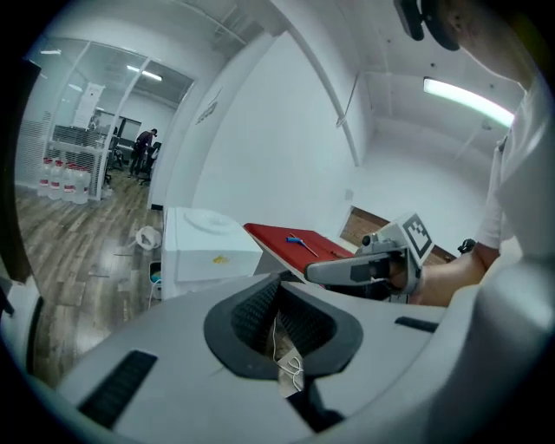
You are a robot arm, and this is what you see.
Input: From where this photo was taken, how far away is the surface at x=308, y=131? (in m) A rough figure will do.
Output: 0.94 m
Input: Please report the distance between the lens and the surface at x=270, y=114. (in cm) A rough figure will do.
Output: 66 cm
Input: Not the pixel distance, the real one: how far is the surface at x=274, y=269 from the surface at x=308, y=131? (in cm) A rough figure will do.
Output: 147 cm
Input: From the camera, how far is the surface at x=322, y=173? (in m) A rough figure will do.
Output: 1.36 m
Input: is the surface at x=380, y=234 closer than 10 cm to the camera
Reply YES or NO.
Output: NO
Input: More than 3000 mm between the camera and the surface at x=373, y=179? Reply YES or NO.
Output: NO
